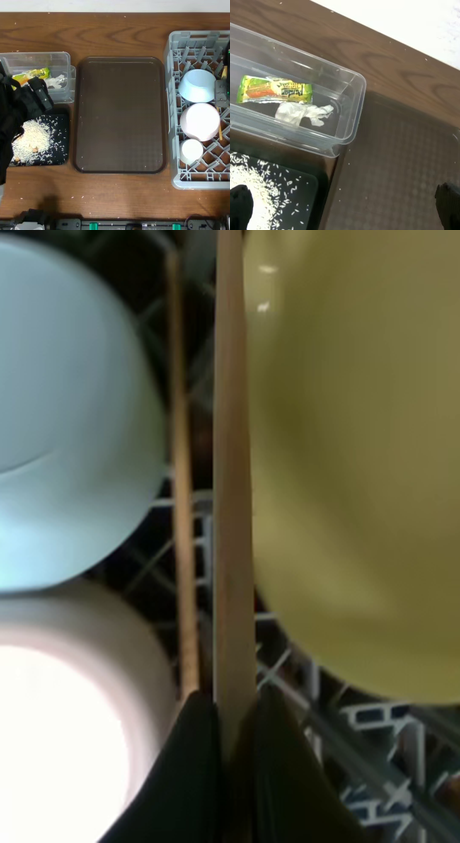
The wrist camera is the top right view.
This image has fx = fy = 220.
What advance is still needed to bring the fingertips level with the napkin at x=302, y=113 (m)? Format: JSON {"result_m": 0.29}
Along the approach vector, what's the offset from the TCP to the wrapper at x=275, y=91 (m)? Format: JSON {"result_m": 0.32}
How far apart sideways are the gripper tips and the wrapper at x=275, y=91, and in what direction (m)? Format: JSON Positive means right. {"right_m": -0.13}
Horizontal alignment with the napkin at x=302, y=113 requires moving which way, left or right? Format: JSON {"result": "left"}
